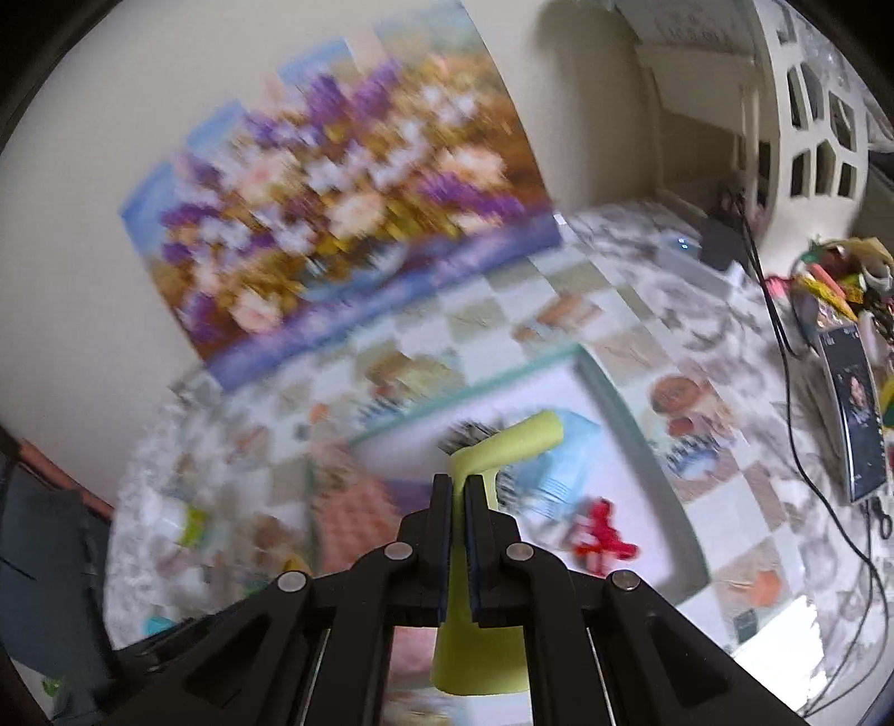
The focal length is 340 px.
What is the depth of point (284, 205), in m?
0.357
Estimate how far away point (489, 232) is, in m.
0.411
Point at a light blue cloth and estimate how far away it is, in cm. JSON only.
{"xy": [551, 479], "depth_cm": 23.8}
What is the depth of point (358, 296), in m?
0.443
